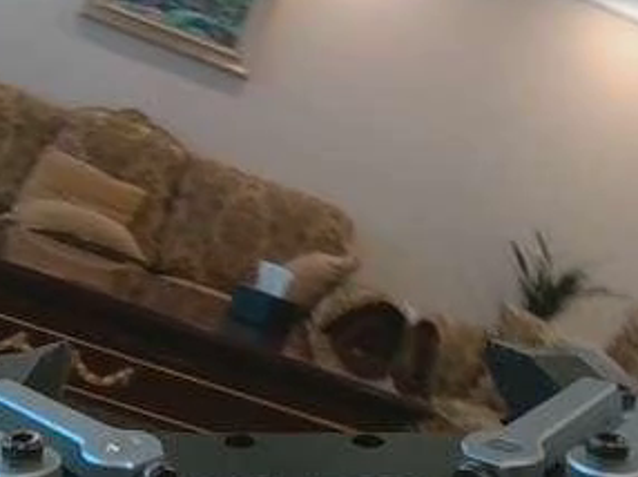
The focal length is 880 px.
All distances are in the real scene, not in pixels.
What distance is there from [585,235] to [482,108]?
0.829m

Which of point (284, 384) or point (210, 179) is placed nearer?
point (284, 384)

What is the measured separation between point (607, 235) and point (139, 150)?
2.400m

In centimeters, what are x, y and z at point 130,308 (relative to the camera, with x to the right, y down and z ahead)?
(-37.8, 13.9, 174.6)

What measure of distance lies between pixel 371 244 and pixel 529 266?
29.48 inches

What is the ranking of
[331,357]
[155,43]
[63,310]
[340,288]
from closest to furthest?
[63,310] → [331,357] → [340,288] → [155,43]

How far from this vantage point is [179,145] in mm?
3778

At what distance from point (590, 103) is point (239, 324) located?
300.5 centimetres

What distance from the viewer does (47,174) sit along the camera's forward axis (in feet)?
11.270

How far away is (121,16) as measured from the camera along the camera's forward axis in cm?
387.4

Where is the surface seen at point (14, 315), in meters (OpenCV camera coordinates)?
(-0.605, 0.153, 1.713)

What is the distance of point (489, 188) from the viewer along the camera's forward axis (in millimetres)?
4369

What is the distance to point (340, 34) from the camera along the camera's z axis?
4.138 meters

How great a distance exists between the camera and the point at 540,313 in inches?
159.59

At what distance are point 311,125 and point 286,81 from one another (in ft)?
0.787

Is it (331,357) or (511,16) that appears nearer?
(331,357)

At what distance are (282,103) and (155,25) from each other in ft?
2.272

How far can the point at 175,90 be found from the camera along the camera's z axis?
12.980 feet

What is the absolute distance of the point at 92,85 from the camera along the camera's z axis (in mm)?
3859

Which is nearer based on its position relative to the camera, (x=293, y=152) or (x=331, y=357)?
(x=331, y=357)

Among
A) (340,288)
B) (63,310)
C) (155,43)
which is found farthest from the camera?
(155,43)

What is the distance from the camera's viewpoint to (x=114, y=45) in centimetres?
387.6

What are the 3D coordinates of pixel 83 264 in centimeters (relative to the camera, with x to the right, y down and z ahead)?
(-58.0, 6.3, 213.0)
